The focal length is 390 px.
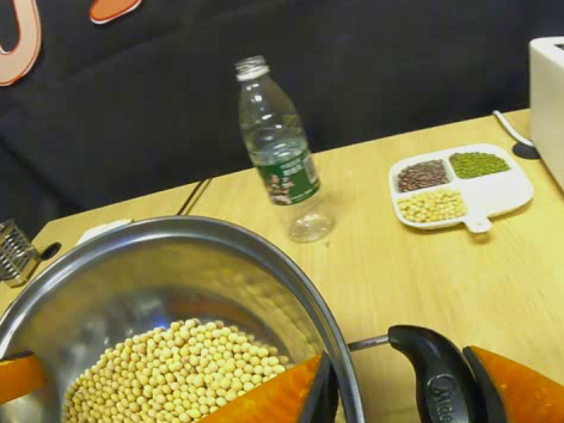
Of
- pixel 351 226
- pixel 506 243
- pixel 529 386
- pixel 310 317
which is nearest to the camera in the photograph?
pixel 529 386

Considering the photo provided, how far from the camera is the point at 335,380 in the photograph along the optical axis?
120mm

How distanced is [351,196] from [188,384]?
1.133 ft

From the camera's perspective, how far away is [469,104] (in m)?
0.610

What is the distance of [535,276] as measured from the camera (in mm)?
264

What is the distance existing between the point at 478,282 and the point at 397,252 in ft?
0.308

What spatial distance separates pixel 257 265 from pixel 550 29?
0.682 meters

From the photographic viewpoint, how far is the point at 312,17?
552 mm

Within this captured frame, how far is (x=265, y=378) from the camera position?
19.6cm

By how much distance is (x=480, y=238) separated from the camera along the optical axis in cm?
33.1

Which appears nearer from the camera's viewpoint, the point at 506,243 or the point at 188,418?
the point at 188,418

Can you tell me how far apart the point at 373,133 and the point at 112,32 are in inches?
21.11

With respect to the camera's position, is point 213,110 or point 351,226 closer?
point 351,226

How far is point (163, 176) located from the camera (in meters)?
0.762

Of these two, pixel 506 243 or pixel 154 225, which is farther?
pixel 506 243

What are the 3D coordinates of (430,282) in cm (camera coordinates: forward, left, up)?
(31.5, -12.8, -7.4)

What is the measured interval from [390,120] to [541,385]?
2.072ft

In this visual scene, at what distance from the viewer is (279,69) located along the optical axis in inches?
24.25

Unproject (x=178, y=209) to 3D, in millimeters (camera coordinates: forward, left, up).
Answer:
(627, 175, 1)

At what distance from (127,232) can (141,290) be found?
0.046 m

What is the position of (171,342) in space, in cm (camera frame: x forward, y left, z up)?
(23.7, 7.9, -9.7)

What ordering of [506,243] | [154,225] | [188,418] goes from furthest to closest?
[506,243] > [154,225] > [188,418]

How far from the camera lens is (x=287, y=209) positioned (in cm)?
41.0
